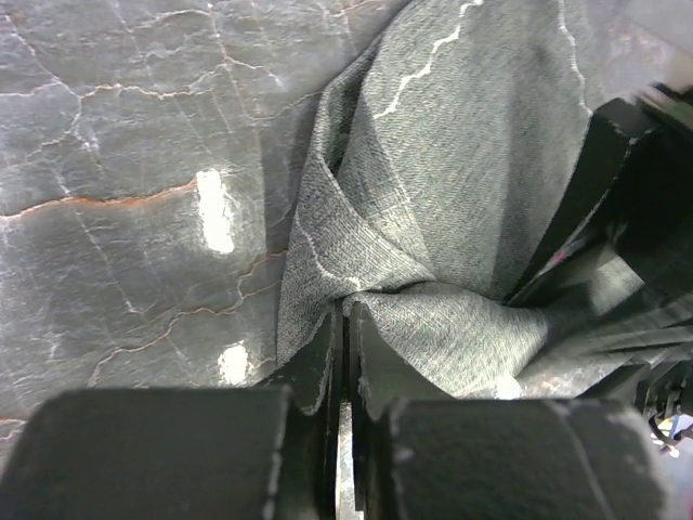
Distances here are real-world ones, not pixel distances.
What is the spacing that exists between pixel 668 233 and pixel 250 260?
0.160 m

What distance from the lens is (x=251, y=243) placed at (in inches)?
5.55

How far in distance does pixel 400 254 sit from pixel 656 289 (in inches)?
3.74

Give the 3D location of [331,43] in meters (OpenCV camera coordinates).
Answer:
(-0.007, -0.074, 0.142)

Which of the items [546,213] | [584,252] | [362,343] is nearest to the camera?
[362,343]

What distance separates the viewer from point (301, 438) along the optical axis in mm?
45

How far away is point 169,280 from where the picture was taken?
12.8 cm

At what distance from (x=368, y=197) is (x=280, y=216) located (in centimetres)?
3.2

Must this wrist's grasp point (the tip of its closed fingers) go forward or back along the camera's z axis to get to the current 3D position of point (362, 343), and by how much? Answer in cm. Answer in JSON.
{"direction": "back", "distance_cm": 4.5}

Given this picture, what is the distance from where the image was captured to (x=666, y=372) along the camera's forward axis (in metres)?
0.415

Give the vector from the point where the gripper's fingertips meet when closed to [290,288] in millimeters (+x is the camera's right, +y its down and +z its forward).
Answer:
(-20, -9, 0)

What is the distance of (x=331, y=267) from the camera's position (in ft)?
0.490

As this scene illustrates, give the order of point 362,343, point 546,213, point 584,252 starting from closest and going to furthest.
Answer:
point 362,343 → point 584,252 → point 546,213

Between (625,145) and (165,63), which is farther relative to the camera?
(625,145)

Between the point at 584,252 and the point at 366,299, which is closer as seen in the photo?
the point at 366,299

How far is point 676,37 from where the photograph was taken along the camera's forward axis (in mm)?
293

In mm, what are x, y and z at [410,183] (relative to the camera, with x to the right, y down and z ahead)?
(24, -32, 175)

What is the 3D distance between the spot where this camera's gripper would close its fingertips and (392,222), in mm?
39

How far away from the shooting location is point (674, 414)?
1.479 ft

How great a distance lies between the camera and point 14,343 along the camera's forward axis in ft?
0.356

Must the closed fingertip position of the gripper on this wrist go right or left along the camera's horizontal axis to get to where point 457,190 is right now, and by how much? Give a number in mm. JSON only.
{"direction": "right", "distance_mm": 50}

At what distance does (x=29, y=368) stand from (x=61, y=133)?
62mm

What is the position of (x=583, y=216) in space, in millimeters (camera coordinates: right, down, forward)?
(96, -19, 175)

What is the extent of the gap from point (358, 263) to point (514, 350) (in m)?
0.092

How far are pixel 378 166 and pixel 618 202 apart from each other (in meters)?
0.098

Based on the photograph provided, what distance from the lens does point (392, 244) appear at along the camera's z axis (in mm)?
162

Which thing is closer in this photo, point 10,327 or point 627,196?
point 10,327
